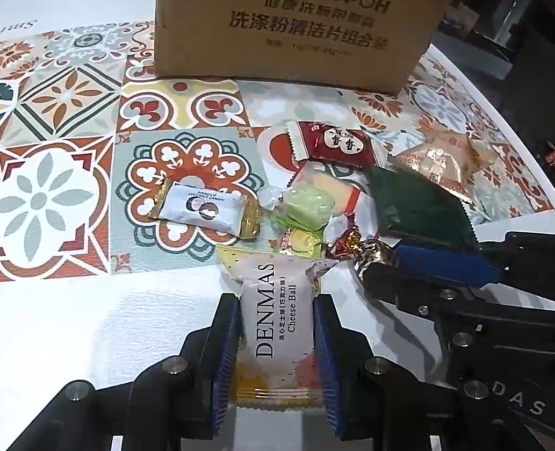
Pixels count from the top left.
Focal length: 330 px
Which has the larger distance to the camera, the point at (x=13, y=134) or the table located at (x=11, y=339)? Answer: the point at (x=13, y=134)
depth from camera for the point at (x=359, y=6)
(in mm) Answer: about 206 millimeters
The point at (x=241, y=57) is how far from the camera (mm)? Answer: about 232 millimeters
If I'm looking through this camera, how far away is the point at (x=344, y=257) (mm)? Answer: about 169 millimeters
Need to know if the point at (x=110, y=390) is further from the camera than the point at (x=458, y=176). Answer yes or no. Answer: no
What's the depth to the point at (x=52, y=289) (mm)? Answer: about 130 millimeters
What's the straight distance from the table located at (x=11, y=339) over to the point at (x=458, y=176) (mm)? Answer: about 278 millimeters
